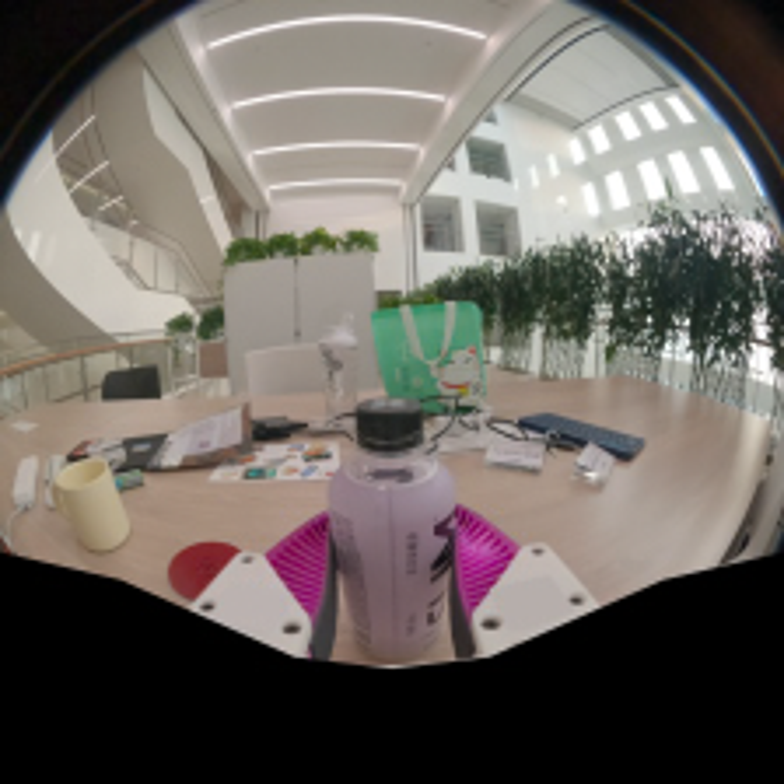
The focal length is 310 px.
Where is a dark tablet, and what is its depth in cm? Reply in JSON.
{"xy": [579, 439], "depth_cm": 48.8}
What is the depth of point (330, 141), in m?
4.20
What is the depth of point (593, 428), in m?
0.53
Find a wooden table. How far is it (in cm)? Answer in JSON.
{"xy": [614, 509], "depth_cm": 27.5}
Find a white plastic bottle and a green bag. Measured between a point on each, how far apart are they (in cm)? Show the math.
White plastic bottle: at (393, 533), depth: about 9.9 cm
Green bag: at (435, 341), depth: about 68.6 cm
Offset in the image plane: about 18.8 cm
Depth offset = 68.6 - 9.9 = 58.7 cm
Distance = sqrt(offset in the image plane^2 + depth offset^2) = sqrt(18.8^2 + 58.7^2) = 61.6 cm
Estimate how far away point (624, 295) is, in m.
2.13
